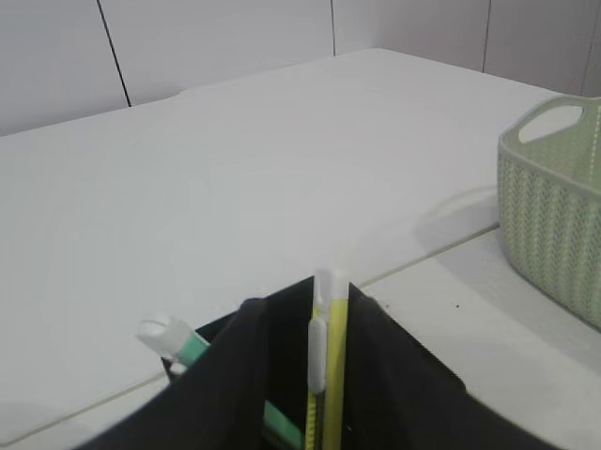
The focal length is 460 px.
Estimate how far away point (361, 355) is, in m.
0.105
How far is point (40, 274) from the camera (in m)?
0.384
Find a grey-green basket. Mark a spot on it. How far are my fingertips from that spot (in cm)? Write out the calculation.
Where the fingertips would meet: at (309, 331), depth ≈ 12.0 cm
Grey-green basket: at (549, 173), depth ≈ 25.6 cm
Ahead = object depth - fingertip depth = 25.6 - 12.0 = 13.6 cm
Right of the fingertips ≈ 13.4 cm
Down from the fingertips ≈ -5.1 cm
Distance = √(ahead² + right² + down²) = √(13.6² + 13.4² + (-5.1)²) = 19.8 cm
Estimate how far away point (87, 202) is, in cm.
48.7
